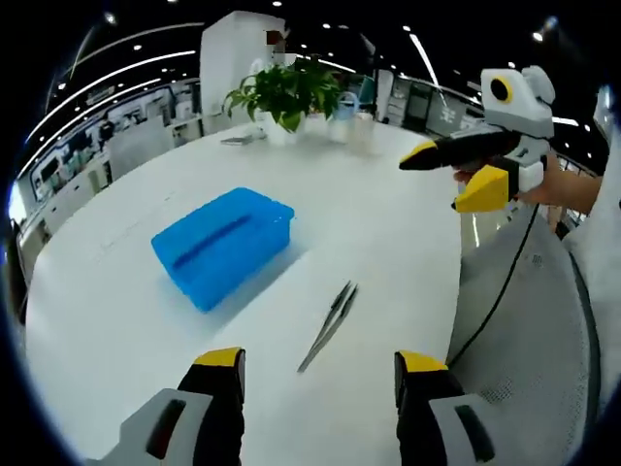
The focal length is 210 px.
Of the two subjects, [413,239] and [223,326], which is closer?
[223,326]

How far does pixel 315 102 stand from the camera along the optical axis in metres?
0.53

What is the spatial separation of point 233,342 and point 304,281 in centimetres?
11.2

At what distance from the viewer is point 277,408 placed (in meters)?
0.14

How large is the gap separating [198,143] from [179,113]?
2502mm

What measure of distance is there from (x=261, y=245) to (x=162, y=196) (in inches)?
14.70

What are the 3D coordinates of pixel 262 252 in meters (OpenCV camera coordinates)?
(-0.072, 0.003, 0.247)

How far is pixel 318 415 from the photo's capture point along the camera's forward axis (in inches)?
5.54

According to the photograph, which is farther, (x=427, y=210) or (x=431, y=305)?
(x=427, y=210)

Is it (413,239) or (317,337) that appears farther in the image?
(413,239)

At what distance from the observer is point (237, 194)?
0.967 ft

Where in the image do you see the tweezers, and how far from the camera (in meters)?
(329, 322), 0.211 meters

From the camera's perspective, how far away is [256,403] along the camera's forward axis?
0.14 m

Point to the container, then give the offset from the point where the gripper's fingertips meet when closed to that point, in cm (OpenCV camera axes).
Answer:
(224, 244), offset (-14.4, -6.8, 16.1)

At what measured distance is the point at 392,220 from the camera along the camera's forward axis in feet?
1.17

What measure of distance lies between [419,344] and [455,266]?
0.16 m

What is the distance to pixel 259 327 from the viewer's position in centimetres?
20.0

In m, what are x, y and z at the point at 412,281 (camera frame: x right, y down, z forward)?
(0.127, 0.042, 0.260)

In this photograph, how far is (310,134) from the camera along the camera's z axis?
0.80 m
